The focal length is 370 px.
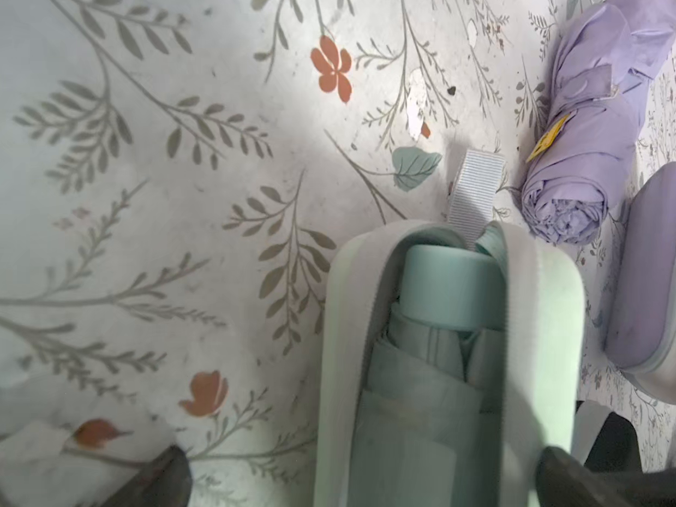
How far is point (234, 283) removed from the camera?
104mm

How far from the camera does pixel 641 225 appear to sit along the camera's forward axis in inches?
11.75

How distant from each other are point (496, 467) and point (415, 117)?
4.54 inches

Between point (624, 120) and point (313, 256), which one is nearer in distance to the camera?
point (313, 256)

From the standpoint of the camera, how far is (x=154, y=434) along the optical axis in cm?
9.2

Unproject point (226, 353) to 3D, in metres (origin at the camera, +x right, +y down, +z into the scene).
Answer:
(-0.029, 0.025, 0.102)

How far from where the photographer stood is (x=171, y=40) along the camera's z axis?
0.310 feet

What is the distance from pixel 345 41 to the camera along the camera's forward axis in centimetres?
12.4

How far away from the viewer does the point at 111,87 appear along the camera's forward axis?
0.289 feet

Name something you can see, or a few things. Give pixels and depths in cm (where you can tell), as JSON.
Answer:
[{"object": "mint green umbrella", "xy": [418, 387]}, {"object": "lilac umbrella", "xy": [593, 122], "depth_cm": 18.3}]

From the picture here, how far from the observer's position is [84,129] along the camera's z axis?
0.281ft

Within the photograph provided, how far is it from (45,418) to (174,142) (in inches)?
2.47

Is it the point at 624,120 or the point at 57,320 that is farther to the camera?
the point at 624,120

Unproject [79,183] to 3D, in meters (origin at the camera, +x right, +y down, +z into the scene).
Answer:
(-0.055, -0.014, 0.085)

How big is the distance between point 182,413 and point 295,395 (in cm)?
3.1

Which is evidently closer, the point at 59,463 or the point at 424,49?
the point at 59,463

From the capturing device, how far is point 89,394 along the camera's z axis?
0.085 m
